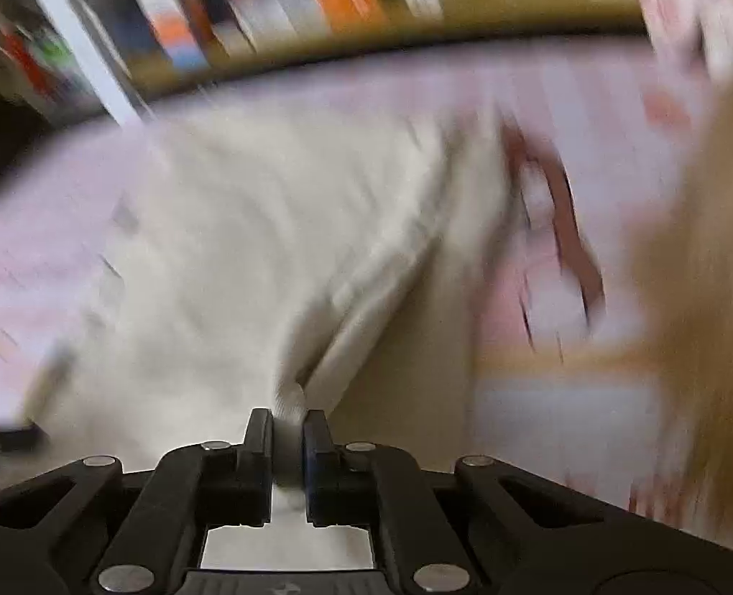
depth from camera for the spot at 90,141 approximately 0.532 metres
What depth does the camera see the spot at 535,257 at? approximately 0.267 metres
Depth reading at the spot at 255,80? approximately 0.497 metres
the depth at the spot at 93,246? approximately 0.383 metres
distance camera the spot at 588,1 approximately 0.402 metres
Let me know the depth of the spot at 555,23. approximately 0.423 metres
